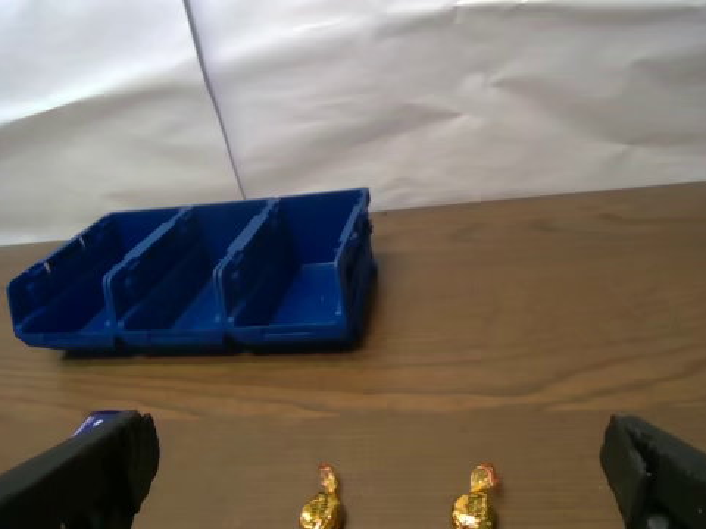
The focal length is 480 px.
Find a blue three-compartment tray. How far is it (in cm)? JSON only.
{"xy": [231, 274], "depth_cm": 38.4}
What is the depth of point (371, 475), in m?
0.287
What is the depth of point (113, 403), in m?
0.377
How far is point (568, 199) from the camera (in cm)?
58.3
